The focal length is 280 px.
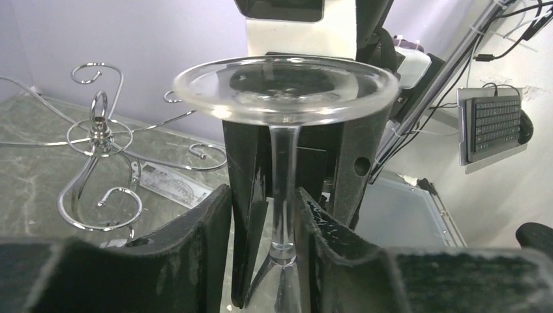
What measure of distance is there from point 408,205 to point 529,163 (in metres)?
0.692

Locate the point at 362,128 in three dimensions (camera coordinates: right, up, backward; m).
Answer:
(0.041, 0.014, -0.134)

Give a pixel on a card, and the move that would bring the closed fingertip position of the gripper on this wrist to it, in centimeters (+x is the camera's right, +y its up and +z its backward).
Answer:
(173,186), offset (-23.2, -4.7, -50.2)

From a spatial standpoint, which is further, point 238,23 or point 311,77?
point 238,23

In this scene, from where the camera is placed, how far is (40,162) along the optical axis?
23.28 inches

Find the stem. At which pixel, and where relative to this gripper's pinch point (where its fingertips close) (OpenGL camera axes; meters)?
(283,189), offset (0.010, 0.001, 0.003)

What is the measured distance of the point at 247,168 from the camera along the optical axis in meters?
0.140

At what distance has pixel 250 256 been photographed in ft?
0.465

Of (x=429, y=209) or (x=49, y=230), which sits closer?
(x=49, y=230)

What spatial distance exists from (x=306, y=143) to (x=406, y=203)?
82.9cm

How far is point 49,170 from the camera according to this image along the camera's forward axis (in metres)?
0.584

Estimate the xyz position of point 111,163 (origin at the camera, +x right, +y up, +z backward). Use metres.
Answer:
(-0.380, -0.012, -0.646)

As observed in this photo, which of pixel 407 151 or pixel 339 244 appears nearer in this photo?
pixel 339 244

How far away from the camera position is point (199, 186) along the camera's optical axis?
0.674m

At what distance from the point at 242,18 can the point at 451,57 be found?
492 millimetres

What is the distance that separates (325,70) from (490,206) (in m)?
1.522

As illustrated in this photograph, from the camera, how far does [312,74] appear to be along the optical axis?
0.439 feet

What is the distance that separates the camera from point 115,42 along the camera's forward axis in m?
0.686

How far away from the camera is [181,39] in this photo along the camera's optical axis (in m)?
0.676
